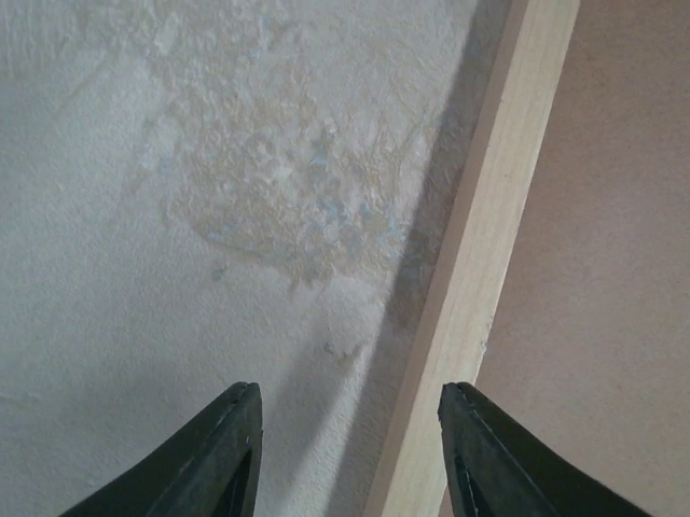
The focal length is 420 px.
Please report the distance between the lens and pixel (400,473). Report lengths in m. 0.111 metres.
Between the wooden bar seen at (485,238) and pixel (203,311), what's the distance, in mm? 82 millimetres.
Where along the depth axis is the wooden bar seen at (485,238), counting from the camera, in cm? 11.5 centimetres.
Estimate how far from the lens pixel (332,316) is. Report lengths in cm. 12.4 centimetres.
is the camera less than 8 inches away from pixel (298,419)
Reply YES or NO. YES.
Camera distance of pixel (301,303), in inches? 4.8 inches.
